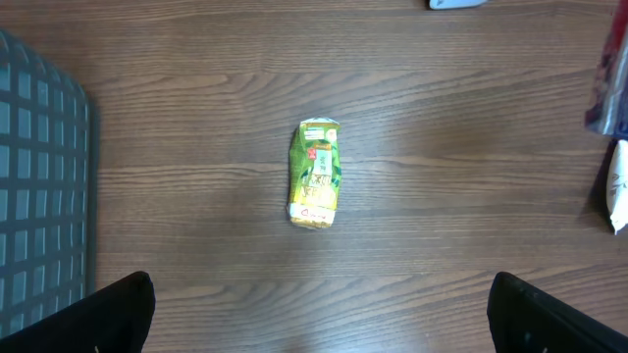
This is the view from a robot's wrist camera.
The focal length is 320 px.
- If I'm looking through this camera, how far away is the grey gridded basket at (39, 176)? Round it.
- Roughly 31 centimetres.
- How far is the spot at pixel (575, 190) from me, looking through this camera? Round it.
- It's 45 centimetres away.
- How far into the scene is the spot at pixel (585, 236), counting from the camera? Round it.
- 45 centimetres or so.
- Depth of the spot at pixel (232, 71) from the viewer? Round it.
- 44 centimetres from the camera.
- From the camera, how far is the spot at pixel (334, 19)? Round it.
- That's 45 centimetres.
